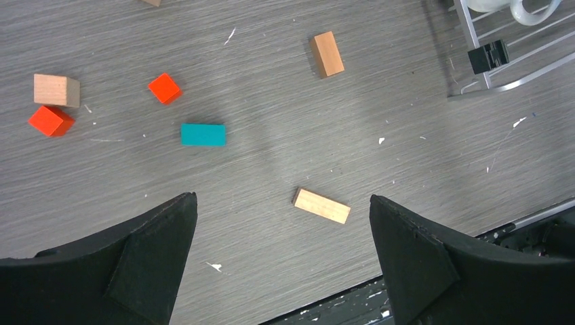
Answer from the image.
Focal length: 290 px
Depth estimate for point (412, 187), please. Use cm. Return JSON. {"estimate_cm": 42.4}
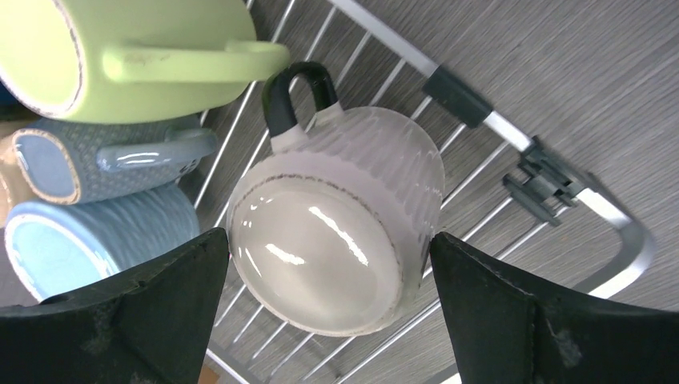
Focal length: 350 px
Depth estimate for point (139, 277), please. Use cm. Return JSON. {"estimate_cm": 9.1}
